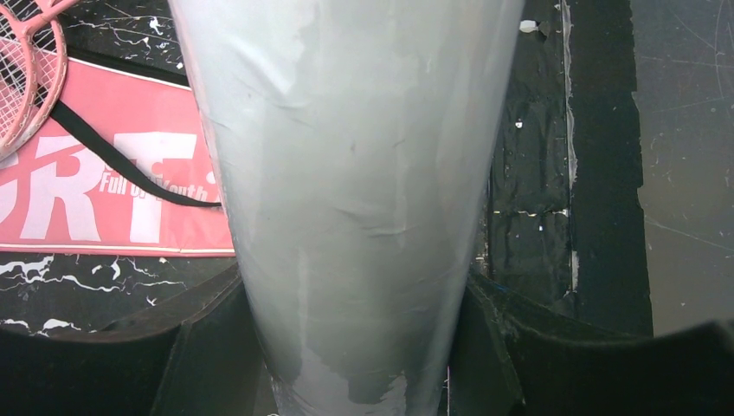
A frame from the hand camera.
To wedge a folded napkin into the gap between the tube at pixel (350, 88) and the racket at pixel (31, 42), which side of the racket at pixel (31, 42) should it go against, from the camera's view: left or right?
[1] left
[2] right
2
Which side of the racket at pixel (31, 42) is the midpoint between the racket at pixel (31, 42) and the tube at pixel (350, 88), right or left?
[1] right
[2] left
1
With +z pointing forward from the camera, does the tube at pixel (350, 88) have the greater z coordinate compared with the racket at pixel (31, 42)?
[1] yes
[2] no
2
